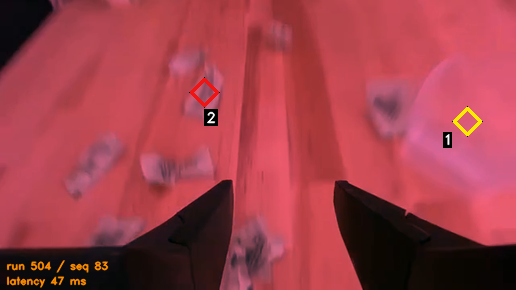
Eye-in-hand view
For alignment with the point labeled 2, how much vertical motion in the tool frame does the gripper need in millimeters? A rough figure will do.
Up: 12 mm.

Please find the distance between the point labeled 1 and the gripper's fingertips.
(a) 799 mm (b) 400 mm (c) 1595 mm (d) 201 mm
d

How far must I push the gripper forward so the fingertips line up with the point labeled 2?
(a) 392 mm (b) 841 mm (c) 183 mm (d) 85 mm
c

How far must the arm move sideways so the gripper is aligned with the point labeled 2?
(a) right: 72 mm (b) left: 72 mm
b

